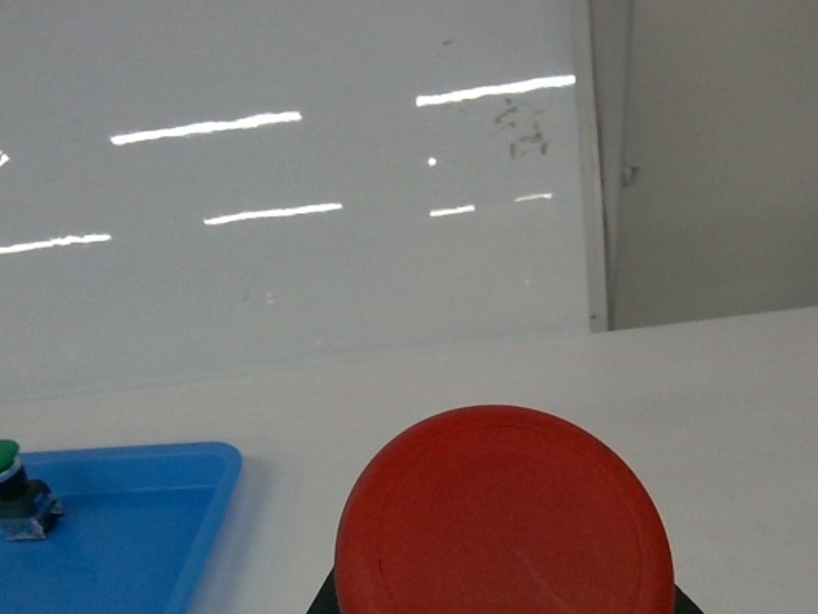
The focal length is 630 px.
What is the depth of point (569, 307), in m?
0.65
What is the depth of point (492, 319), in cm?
65.0
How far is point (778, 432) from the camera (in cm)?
49.2
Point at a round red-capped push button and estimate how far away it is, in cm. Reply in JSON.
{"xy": [503, 573], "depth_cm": 6.4}
